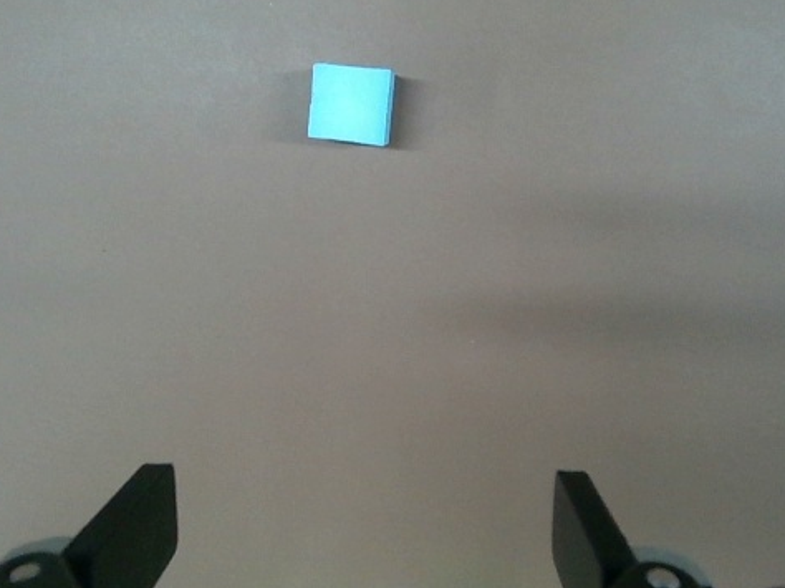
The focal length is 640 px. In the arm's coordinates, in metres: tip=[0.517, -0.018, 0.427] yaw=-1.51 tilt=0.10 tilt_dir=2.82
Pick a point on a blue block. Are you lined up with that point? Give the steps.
Blue block: at (351, 106)
Going straight down, the gripper lands at: (412, 248)
Gap right in the picture ≈ -0.043 m
Gap up in the picture ≈ 0.123 m
Picture right, in the arm's axes = (cos(yaw), sin(yaw)) = (cos(-1.51), sin(-1.51)) = (0.061, -0.998)
Picture up, in the arm's axes = (-sin(yaw), cos(yaw)) = (0.998, 0.061)
Move = gap right · picture right + gap up · picture up = -0.043 · (0.061, -0.998) + 0.123 · (0.998, 0.061) = (0.120, 0.050) m
New position = tip + move = (0.517, -0.018) + (0.120, 0.050) = (0.637, 0.032) m
Length of the move = √(0.120² + 0.050²) = 0.130 m
Lined up (within 0.02 m)? 0.130 ≥ 0.02, so no
